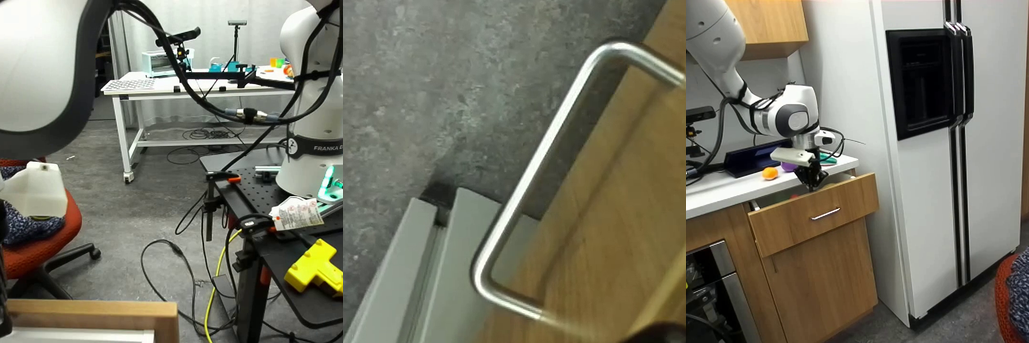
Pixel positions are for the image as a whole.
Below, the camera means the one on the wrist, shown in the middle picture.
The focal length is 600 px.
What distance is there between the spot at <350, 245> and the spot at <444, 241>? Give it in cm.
30.6 cm.
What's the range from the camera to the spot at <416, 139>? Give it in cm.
102.8 cm.
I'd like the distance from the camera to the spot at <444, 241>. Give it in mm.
846 mm.
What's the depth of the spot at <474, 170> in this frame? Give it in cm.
104.1 cm.
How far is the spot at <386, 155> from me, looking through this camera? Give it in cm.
103.8 cm.
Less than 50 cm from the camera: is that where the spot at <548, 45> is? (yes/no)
No.
